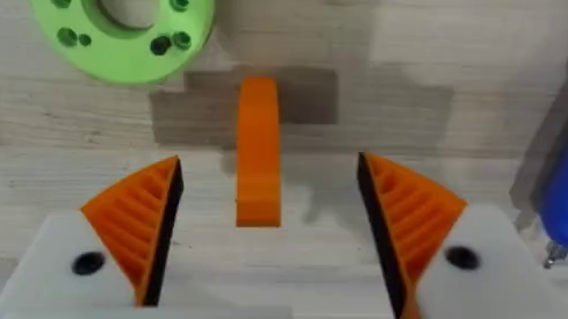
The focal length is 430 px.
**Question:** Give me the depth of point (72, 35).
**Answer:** 21.3 cm.

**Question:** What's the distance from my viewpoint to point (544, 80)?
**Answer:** 25.5 cm.

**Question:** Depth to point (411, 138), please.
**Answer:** 26.9 cm.

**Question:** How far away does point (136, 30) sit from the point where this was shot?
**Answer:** 22.1 cm.

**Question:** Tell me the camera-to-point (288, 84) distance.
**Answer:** 24.7 cm.

